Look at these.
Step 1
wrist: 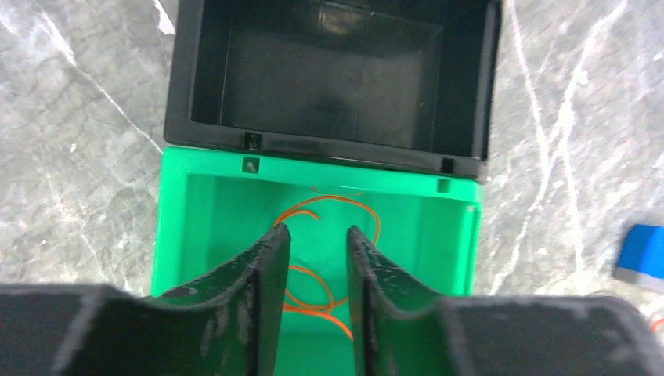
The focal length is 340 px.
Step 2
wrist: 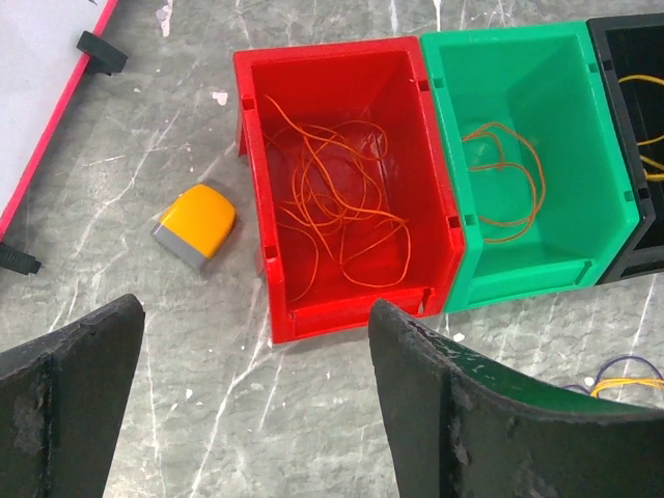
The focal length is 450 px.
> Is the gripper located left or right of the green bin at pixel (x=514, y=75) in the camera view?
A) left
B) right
A)
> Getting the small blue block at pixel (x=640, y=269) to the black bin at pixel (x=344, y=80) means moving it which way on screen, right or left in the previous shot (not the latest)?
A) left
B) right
A)
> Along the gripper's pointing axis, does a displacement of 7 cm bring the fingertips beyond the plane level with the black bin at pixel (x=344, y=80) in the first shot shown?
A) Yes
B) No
B)
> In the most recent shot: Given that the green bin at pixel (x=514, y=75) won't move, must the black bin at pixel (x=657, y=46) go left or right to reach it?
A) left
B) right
A)
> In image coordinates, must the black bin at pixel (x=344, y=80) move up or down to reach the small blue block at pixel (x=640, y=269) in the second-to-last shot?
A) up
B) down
B)
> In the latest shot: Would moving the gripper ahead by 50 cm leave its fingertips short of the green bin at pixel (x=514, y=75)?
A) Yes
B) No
B)
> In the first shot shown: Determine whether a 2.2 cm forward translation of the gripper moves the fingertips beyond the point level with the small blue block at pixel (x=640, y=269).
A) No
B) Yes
A)
